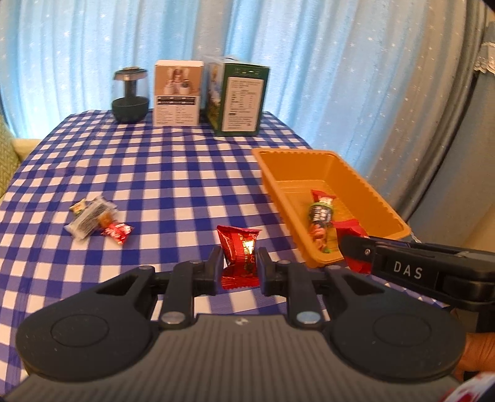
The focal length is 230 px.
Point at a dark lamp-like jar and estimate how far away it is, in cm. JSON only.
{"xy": [130, 96], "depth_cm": 60.6}
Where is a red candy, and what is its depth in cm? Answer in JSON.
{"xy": [118, 232], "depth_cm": 29.8}
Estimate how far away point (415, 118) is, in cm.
89.9
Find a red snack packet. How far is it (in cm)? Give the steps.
Position in the image: (240, 248)
Opposite edges: (237, 288), (238, 227)
Apparent size = √((238 - 237)² + (288 - 227)²) = 61 px
Actual size ≈ 4.2 cm
Distance from the camera = focal length × actual size / apparent size = 230 × 4.2 / 61 = 15.8 cm
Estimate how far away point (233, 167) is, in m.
0.50
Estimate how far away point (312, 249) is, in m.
0.27
